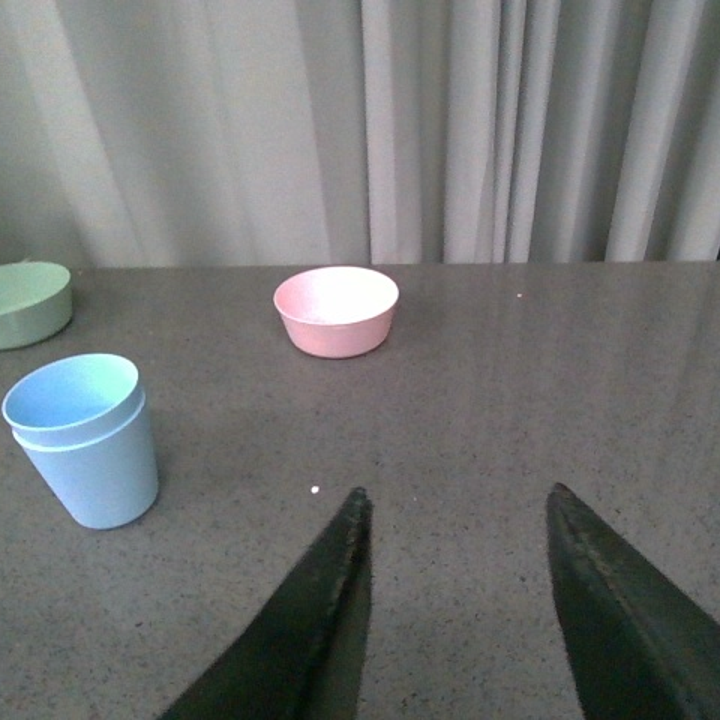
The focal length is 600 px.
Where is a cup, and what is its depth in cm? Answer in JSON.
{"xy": [96, 479], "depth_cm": 36.0}
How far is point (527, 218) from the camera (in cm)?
71.3
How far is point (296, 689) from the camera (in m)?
0.059
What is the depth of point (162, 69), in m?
0.633
